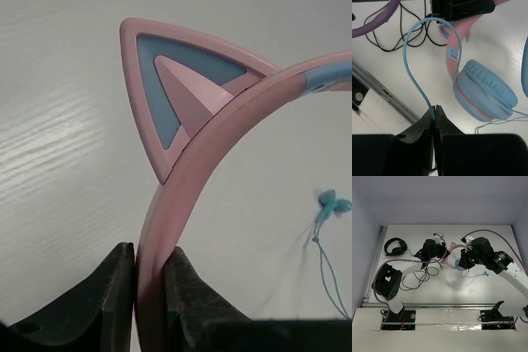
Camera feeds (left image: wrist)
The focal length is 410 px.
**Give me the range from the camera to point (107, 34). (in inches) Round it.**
about 13 in

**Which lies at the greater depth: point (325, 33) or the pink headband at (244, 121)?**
point (325, 33)

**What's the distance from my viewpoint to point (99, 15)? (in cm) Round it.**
about 33 cm

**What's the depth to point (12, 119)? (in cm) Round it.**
about 27 cm

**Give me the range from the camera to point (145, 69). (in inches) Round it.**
about 5 in

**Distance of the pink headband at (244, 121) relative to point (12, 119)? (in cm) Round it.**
about 19 cm

